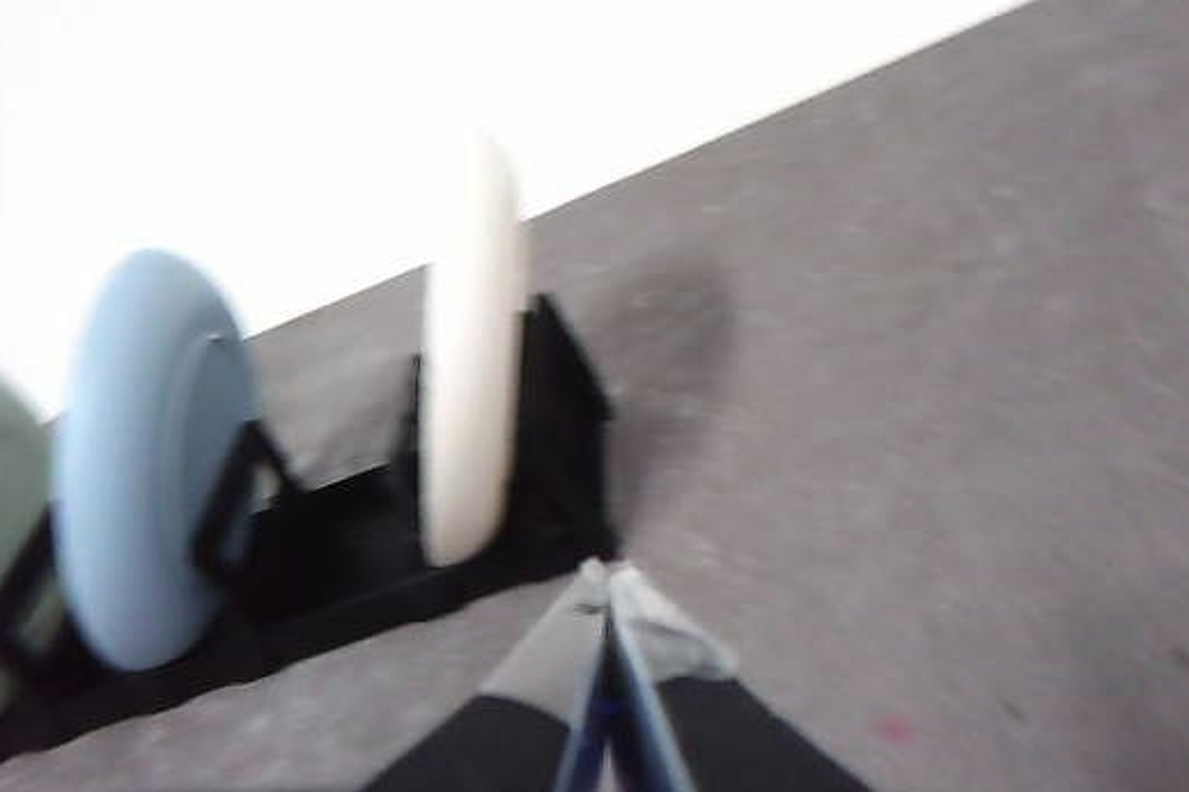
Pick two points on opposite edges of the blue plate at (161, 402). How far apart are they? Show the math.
Actual span ~ 17.8 cm
Edge pixels: (106, 660), (193, 268)
Span in pixels = sqrt((193 - 106)**2 + (660 - 268)**2) = 402 px
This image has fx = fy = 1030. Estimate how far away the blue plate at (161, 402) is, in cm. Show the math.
Distance = focal length * actual span / span in pixels = 1030 * 17.8 / 402 = 45.6 cm
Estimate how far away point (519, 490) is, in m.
0.455
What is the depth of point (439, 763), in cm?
8.4
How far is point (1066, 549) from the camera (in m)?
0.359
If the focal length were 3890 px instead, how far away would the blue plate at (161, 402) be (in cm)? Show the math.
Distance = focal length * actual span / span in pixels = 3890 * 17.8 / 402 = 172.2 cm
